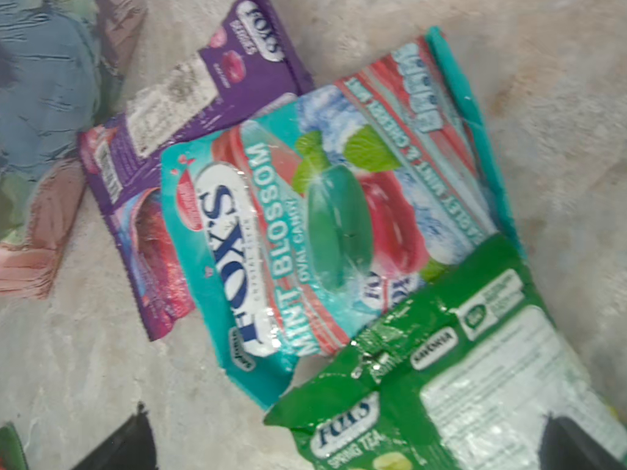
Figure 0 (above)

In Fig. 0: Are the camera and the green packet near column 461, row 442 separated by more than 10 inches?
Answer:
no
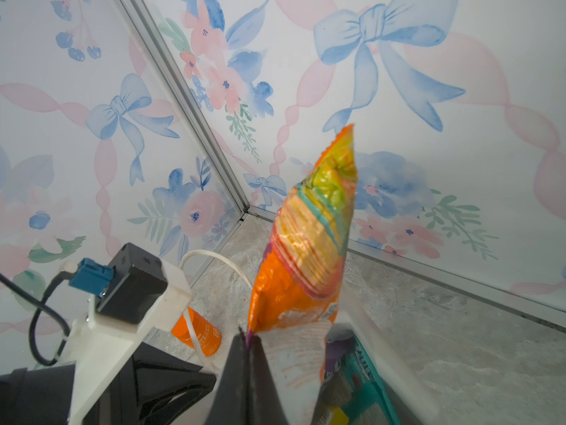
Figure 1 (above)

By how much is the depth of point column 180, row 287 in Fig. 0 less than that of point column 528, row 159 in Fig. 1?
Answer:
2.2 inches
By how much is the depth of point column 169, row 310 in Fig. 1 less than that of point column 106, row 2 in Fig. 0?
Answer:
5.2 inches
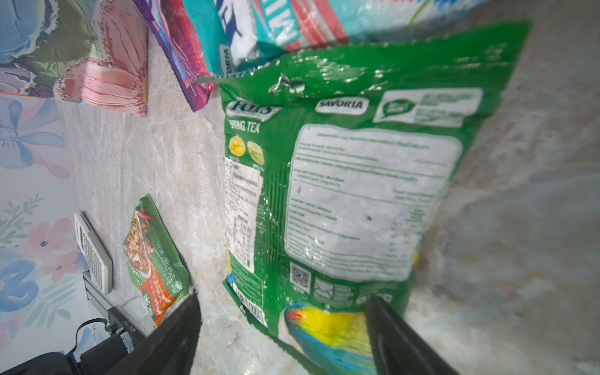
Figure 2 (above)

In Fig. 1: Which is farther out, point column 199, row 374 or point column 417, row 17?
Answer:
point column 417, row 17
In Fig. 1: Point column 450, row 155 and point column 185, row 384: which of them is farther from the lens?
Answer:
point column 450, row 155
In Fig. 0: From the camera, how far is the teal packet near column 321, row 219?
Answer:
7.1 inches
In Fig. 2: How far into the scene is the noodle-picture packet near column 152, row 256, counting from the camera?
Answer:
9.5 inches
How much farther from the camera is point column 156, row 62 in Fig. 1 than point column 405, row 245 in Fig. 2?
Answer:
14.7 inches
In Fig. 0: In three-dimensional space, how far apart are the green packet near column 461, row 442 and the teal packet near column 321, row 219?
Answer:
3.9 inches
